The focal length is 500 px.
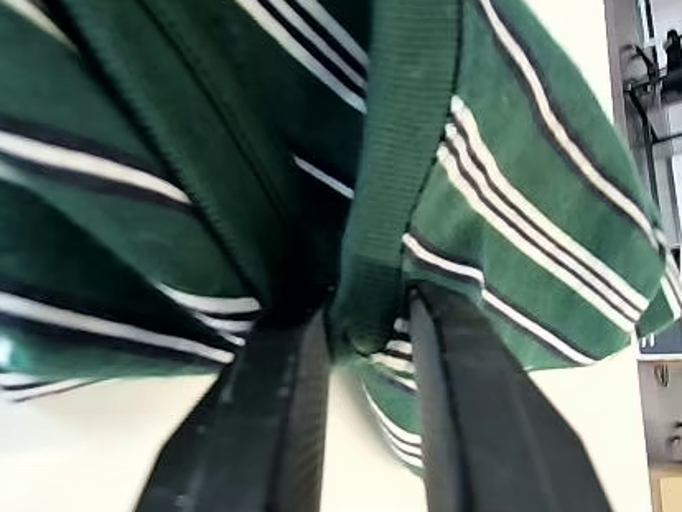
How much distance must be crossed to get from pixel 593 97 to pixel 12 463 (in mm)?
153

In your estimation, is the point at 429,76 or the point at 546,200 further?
the point at 546,200

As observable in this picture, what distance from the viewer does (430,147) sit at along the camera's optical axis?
0.280 ft

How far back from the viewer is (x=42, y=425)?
0.110 metres

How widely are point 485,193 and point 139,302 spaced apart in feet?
0.224

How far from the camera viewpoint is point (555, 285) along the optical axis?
0.419 ft

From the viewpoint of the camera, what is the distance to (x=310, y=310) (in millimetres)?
80

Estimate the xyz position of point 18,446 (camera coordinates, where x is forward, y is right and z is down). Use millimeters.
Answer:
(108, -64, 38)

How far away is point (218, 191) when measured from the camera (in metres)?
0.082

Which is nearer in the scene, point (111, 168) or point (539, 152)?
point (111, 168)

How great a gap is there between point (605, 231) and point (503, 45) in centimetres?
6.2

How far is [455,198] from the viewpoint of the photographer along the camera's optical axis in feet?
0.312

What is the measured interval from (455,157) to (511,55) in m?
0.026

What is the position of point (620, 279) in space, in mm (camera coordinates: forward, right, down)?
(135, 79, 7)

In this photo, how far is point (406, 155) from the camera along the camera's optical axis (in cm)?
8.5

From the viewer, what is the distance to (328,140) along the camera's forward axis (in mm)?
96

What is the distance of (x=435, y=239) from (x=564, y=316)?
62mm

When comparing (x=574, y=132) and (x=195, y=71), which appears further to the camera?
(x=574, y=132)

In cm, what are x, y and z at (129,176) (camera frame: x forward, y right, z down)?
(7.8, -3.1, -1.2)

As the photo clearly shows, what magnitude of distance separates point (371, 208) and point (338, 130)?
0.065 ft

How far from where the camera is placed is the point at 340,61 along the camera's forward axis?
0.304 feet
